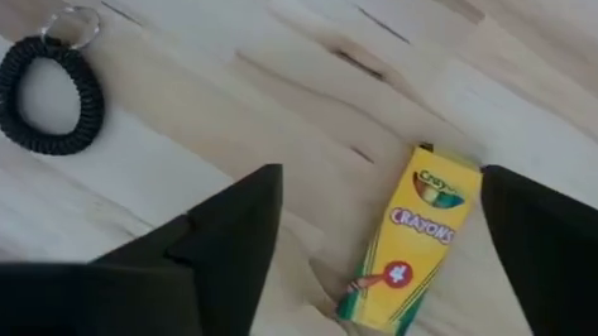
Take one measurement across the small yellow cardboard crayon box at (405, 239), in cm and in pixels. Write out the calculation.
True size ≈ 3.4 cm
Edge pixels: (379, 227), (443, 258)
Size in the image = √((443 - 379)² + (258 - 227)²) = 71 px
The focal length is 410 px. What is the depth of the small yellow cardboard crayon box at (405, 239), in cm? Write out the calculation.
Distance from the camera = focal length · true size / size in the image = 410 · 3.4 / 71 = 19.6 cm
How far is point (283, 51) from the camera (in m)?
0.188
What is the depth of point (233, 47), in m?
0.187
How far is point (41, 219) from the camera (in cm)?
20.1
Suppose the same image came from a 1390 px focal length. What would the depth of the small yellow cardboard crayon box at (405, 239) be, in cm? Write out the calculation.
Distance from the camera = focal length · true size / size in the image = 1390 · 3.4 / 71 = 66.6 cm
